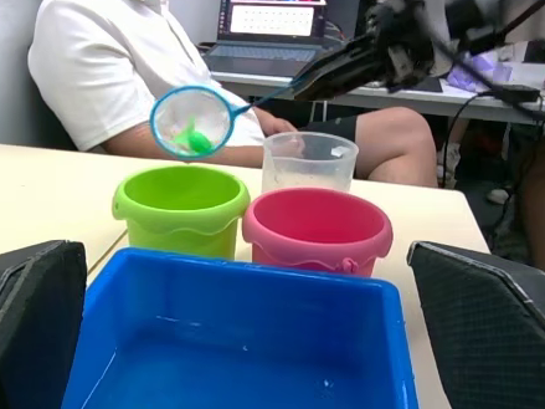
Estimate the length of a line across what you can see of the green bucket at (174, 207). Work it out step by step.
True size ≈ 10.2 cm
Endpoints: (113, 199), (240, 216)
Size in pixels = sqrt((240 - 113)^2 + (216 - 199)^2) = 128 px
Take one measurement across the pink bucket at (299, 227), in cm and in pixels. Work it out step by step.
True size ≈ 11.0 cm
Endpoints: (243, 221), (392, 237)
Size in pixels = sqrt((392 - 243)^2 + (237 - 221)^2) = 150 px
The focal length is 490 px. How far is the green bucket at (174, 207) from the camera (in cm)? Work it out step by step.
Distance = focal length * true size / size in pixels = 490 * 10.2 / 128 = 39.0 cm
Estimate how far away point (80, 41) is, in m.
0.80
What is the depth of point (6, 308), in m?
0.07
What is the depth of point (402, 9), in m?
0.33
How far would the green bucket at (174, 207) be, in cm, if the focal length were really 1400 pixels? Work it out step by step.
Distance = focal length * true size / size in pixels = 1400 * 10.2 / 128 = 111.6 cm
